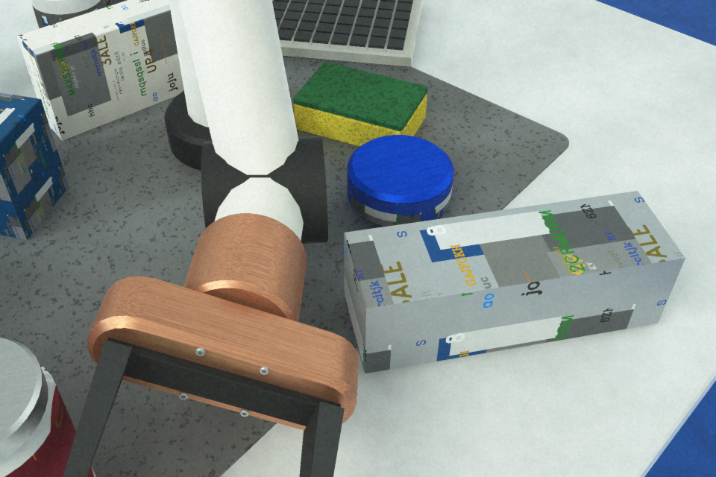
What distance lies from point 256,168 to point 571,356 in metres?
0.25

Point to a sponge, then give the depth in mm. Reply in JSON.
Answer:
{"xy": [358, 105], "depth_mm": 691}

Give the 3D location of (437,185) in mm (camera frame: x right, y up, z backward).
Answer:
(61, 40, -614)

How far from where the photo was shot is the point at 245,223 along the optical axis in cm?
47.2

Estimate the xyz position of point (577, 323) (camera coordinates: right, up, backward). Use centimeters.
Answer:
(14.9, -5.7, -54.0)

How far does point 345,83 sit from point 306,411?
37.5 cm

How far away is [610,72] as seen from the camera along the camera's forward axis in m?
0.80

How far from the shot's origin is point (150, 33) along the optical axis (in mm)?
702

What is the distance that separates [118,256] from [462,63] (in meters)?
0.40

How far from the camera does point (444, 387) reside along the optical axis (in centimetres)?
52.5

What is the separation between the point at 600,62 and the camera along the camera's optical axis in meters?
0.81

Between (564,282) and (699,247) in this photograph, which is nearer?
(564,282)

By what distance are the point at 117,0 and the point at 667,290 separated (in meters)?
0.64

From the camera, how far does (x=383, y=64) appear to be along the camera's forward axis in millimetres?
799

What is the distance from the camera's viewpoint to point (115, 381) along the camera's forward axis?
38.0 cm

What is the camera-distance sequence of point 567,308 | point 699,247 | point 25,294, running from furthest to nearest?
point 699,247 > point 25,294 > point 567,308

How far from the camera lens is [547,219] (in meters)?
0.54

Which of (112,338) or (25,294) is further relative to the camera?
(25,294)
